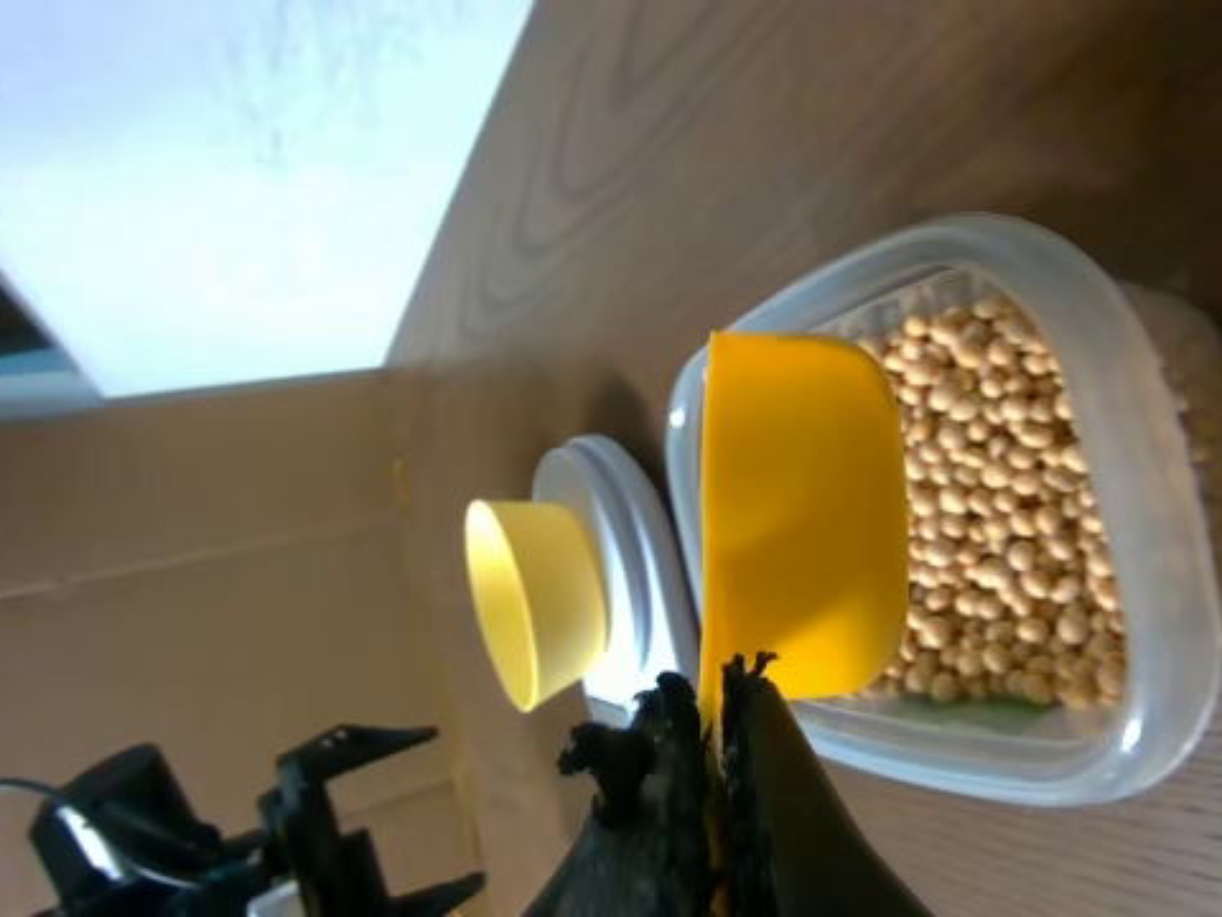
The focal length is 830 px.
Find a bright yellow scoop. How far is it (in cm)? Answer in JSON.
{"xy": [805, 551], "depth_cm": 11.8}
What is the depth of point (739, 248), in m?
0.35
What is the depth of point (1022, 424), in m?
0.17
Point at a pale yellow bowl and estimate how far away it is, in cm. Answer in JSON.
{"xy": [533, 564], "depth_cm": 42.1}
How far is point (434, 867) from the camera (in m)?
1.16
